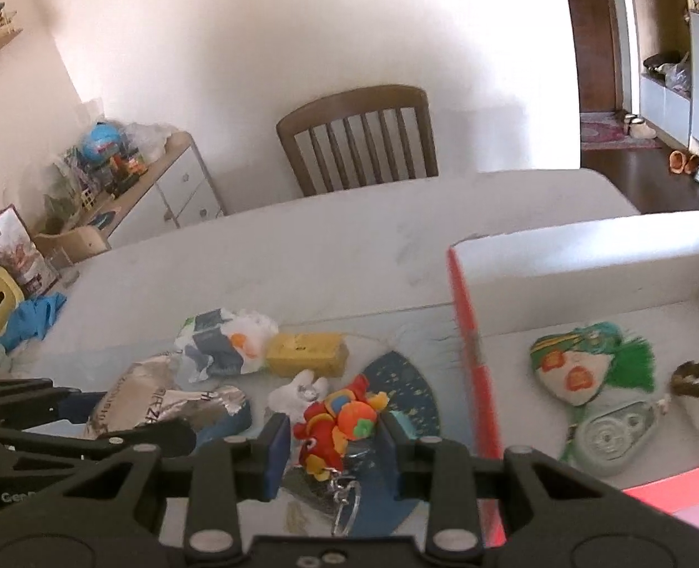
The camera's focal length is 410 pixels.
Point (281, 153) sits 132.9 centimetres from the camera.
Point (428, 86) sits 115.8 centimetres from the camera.
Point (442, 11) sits 99.7 centimetres from the camera.
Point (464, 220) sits 53.3 centimetres from the camera.
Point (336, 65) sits 112.9 centimetres from the camera.
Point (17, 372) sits 55.9 centimetres from the camera.
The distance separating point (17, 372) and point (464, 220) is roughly 79.0 centimetres.
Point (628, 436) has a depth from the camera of 24.4 centimetres.
